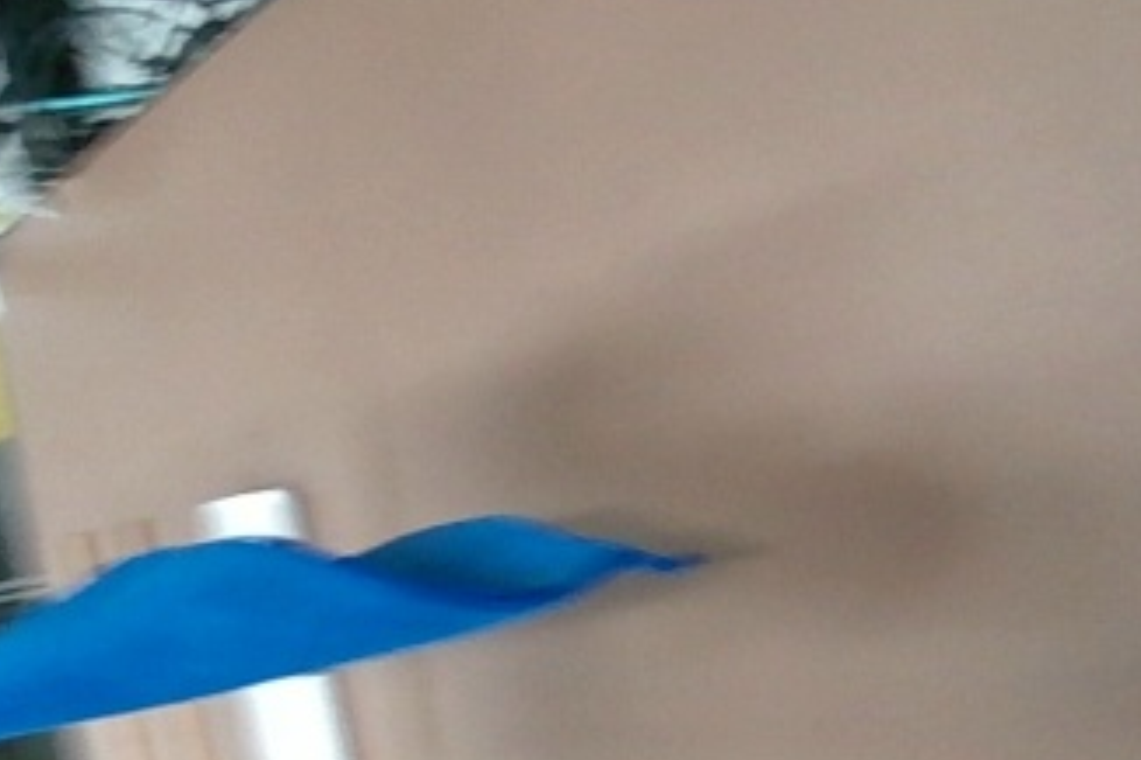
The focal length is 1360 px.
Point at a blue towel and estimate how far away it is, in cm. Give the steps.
Position in the image: (190, 621)
Edges: (194, 548), (231, 687)
Span in pixels = √((231 − 194)² + (687 − 548)²) = 144 px
Real span ≈ 5.7 cm
Distance from the camera = focal length × real span ÷ span in pixels = 1360 × 5.7 ÷ 144 = 53.8 cm
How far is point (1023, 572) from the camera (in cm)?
53.5
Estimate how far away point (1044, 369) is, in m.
0.514
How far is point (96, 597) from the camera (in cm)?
53.2
